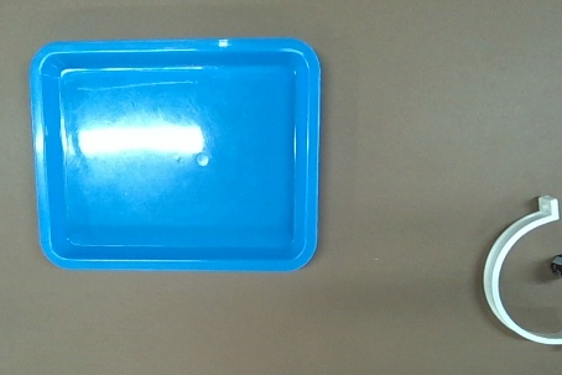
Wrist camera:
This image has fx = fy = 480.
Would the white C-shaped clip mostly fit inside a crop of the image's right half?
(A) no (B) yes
B
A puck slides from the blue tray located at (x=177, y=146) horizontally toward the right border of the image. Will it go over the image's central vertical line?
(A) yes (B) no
A
